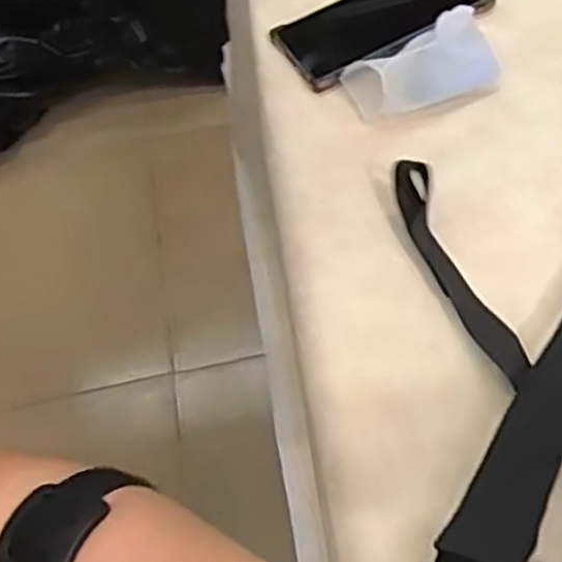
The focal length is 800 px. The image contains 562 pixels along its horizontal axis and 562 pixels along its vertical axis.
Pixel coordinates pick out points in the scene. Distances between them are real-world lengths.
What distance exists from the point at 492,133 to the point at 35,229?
3.861 feet

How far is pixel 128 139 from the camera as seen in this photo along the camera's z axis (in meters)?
1.56

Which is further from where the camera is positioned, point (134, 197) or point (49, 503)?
point (134, 197)

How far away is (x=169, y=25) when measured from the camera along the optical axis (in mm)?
1503

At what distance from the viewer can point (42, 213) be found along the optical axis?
61.18 inches

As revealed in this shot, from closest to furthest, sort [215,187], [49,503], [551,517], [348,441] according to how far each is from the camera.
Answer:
[49,503]
[551,517]
[348,441]
[215,187]

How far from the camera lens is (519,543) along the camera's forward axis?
0.37 m

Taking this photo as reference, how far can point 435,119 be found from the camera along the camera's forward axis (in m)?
0.55

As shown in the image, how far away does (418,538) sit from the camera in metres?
0.41

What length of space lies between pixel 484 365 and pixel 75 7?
1.17 metres

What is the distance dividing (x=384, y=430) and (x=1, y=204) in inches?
49.27

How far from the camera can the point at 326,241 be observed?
52.3 centimetres

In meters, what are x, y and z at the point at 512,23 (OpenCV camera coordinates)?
(0.183, -0.203, 0.606)

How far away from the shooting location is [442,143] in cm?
54.5

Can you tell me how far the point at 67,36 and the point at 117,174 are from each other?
0.905 ft

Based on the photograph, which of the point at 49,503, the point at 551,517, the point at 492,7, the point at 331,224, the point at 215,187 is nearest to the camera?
the point at 49,503

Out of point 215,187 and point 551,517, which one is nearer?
point 551,517

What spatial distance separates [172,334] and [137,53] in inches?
20.99

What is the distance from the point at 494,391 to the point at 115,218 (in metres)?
1.21

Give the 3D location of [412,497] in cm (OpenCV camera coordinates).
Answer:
(6.9, 11.1, 43.0)

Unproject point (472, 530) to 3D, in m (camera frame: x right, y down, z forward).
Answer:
(0.090, 0.116, 0.389)

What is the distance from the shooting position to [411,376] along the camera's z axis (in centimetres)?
47.0
